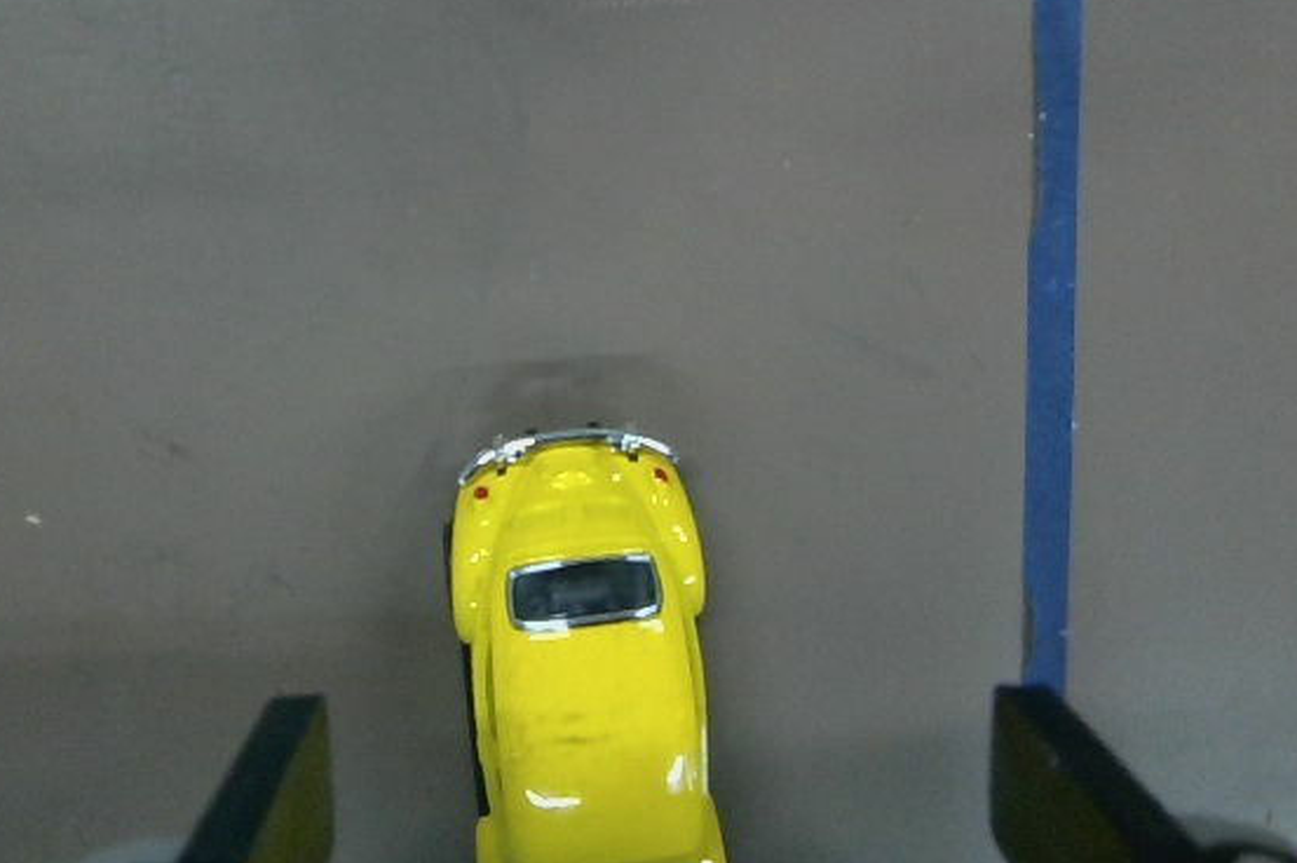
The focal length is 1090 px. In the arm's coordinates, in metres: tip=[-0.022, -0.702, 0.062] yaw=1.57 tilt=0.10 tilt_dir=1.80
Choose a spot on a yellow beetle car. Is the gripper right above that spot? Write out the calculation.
Yellow beetle car: pixel (575, 549)
Going straight down, the gripper lands at: (634, 665)
Gap right in the picture ≈ -0.008 m
Gap up in the picture ≈ 0.017 m
Picture right, in the arm's axes = (cos(yaw), sin(yaw)) = (cos(1.57), sin(1.57)) = (0.001, 1.000)
Picture up, in the arm's axes = (-sin(yaw), cos(yaw)) = (-1.000, 0.001)
Move = gap right · picture right + gap up · picture up = -0.008 · (0.001, 1.000) + 0.017 · (-1.000, 0.001) = (-0.017, -0.008) m
New position = tip + move = (-0.022, -0.702) + (-0.017, -0.008) = (-0.039, -0.710) m
Length of the move = √((-0.017)² + (-0.008)²) = 0.019 m
Lined up (within 0.02 m)? 0.019 < 0.02, so yes
